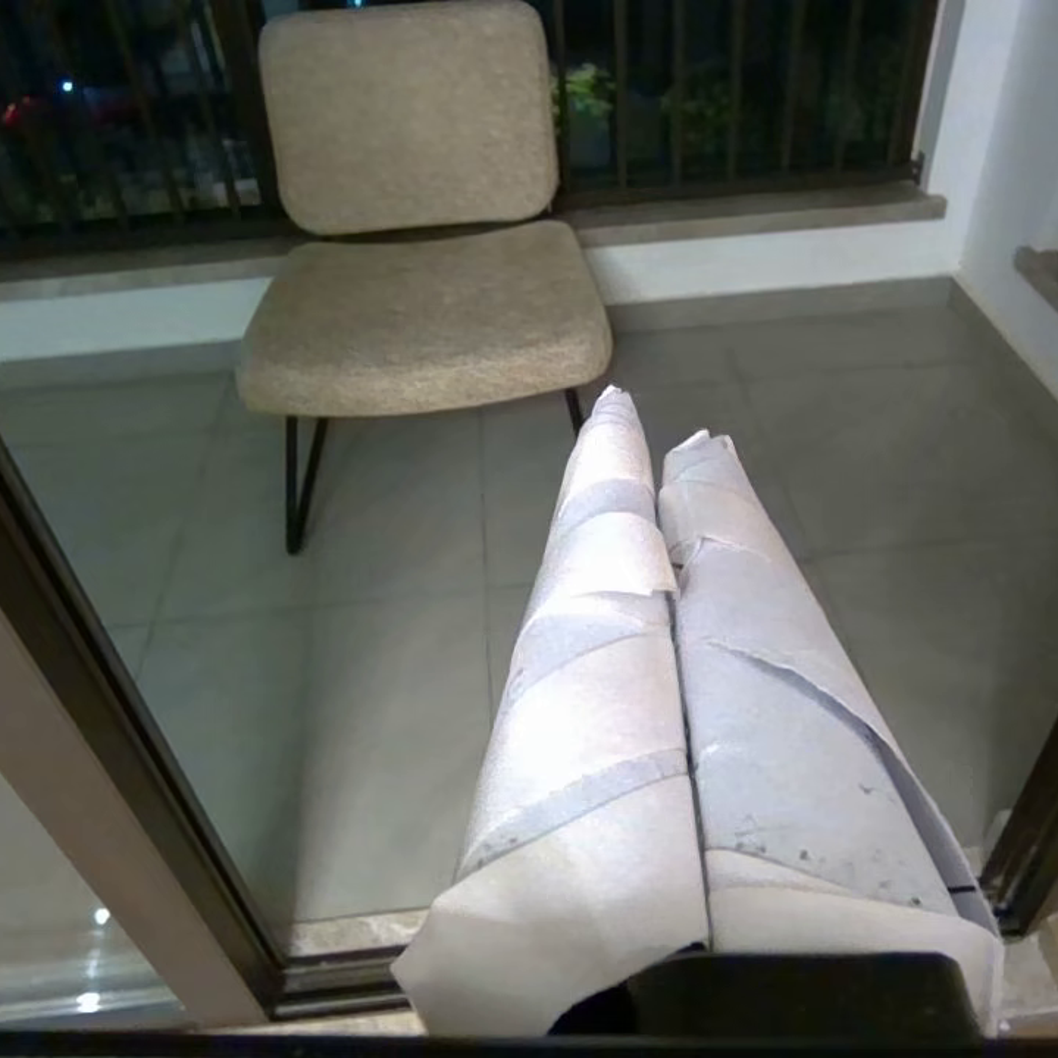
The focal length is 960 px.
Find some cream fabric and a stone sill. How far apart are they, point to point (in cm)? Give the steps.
Cream fabric: pixel (403, 85), depth ≈ 171.5 cm
Stone sill: pixel (795, 210), depth ≈ 209.7 cm
Offset across the image ≈ 80.5 cm
Depth offset = 209.7 − 171.5 = 38.2 cm
Total distance = √(offset across the image² + depth offset²) = √(80.5² + 38.2²) = 89.1 cm
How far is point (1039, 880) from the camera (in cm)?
104.5
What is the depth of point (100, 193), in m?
2.066
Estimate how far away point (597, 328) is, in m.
1.538
